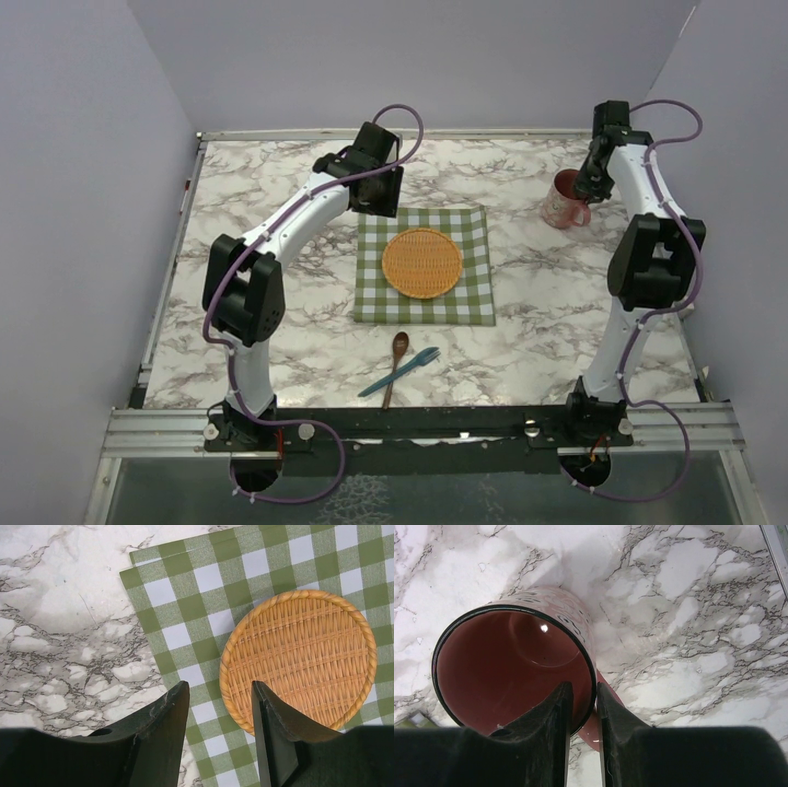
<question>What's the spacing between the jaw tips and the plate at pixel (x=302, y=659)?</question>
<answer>roughly 0.152 m</answer>
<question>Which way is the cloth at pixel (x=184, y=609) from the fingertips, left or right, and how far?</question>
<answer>0.042 m left</answer>
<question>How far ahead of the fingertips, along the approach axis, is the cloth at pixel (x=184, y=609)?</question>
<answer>roughly 0.117 m</answer>
